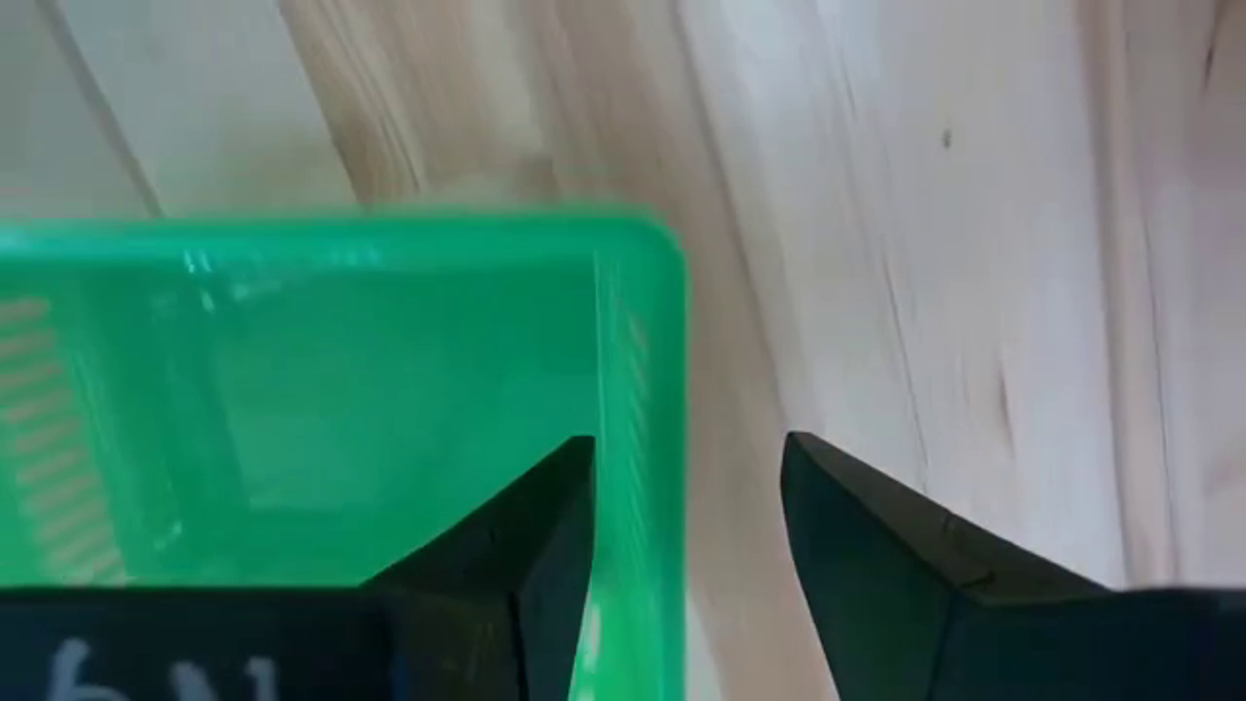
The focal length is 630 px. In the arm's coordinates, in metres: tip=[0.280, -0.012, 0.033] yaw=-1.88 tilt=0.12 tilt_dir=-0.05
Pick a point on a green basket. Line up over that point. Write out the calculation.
Green basket: at (331, 370)
Spot straight below the gripper: (680, 390)
Offset right in the image ≈ -0.081 m
Offset up in the image ≈ 0.004 m
Image right, in the arm's axes = (cos(yaw), sin(yaw)) = (cos(-1.88), sin(-1.88)) = (-0.304, -0.953)
Image up, in the arm's axes = (-sin(yaw), cos(yaw)) = (0.953, -0.304)
Move = offset right · image right + offset up · image up = -0.081 · (-0.304, -0.953) + 0.004 · (0.953, -0.304) = (0.028, 0.076) m
Target = tip + move = (0.280, -0.012) + (0.028, 0.076) = (0.308, 0.064) m
Distance to move = √(0.028² + 0.076²) = 0.081 m
Already lined up (within 0.02 m)? 0.081 ≥ 0.02, so no
